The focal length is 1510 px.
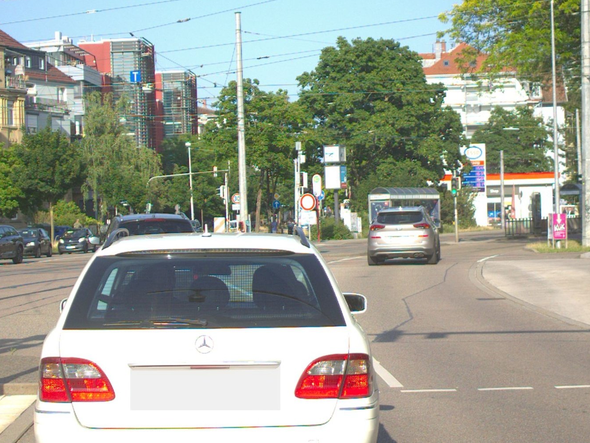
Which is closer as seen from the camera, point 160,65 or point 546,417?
point 546,417

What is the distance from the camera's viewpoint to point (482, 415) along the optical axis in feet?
38.8

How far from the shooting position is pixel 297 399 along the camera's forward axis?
6.92 m

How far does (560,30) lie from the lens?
2218 inches

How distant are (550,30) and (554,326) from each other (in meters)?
37.9

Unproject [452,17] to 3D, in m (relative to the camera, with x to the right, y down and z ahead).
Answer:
(5.96, -7.68, 57.41)

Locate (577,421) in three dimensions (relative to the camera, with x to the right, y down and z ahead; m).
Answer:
(2.12, 1.50, 11.39)

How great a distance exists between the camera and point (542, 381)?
45.9ft

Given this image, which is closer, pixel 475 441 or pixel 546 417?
pixel 475 441

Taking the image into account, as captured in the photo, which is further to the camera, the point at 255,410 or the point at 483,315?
the point at 483,315

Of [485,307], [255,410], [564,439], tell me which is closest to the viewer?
[255,410]

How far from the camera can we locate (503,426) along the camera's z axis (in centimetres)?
1122

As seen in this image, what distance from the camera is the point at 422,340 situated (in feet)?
61.9

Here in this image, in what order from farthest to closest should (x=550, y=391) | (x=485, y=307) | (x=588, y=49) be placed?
(x=588, y=49) > (x=485, y=307) > (x=550, y=391)

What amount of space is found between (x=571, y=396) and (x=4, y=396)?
4867 millimetres

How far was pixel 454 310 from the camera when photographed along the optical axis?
23616 mm

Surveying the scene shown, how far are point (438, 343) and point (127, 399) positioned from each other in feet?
37.5

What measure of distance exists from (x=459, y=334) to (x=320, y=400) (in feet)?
41.2

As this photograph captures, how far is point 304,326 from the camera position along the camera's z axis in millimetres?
7059

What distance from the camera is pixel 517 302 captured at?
2518 cm

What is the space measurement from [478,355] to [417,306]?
8670 mm

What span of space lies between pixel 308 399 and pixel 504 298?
20215mm

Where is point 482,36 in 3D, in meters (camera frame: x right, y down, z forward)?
(7.52, -7.38, 61.04)
